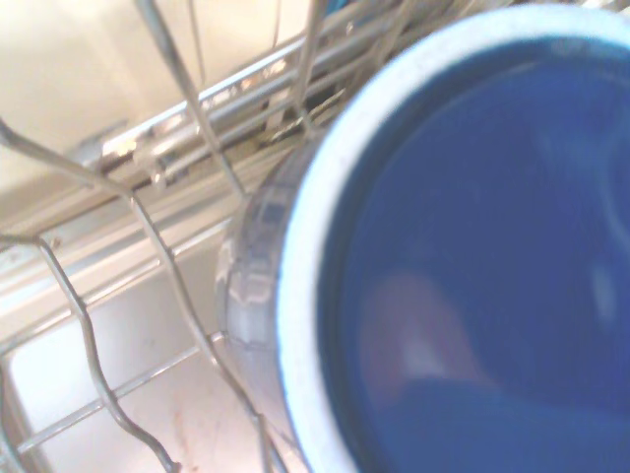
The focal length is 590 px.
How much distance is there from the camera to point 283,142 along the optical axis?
0.537 m

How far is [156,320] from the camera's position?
0.497 m

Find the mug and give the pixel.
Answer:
[463,256]

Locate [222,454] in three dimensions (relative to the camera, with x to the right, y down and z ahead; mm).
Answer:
(-85, 182, 503)

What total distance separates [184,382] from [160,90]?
0.240 m

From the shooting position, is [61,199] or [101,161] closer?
[101,161]

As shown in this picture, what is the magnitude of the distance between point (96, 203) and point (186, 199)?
76mm

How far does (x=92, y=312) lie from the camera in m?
0.485

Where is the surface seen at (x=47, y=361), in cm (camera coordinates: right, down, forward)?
(-21.6, 9.5, 46.8)

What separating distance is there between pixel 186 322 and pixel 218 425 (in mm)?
91

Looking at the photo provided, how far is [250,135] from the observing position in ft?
1.765

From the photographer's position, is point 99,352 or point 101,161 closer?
point 101,161

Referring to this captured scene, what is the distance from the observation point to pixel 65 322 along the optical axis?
18.69 inches

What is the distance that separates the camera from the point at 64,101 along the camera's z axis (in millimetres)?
416

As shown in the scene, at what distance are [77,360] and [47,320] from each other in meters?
0.039

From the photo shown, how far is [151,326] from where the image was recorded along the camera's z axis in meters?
0.496

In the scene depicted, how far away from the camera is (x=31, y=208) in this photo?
51.1cm
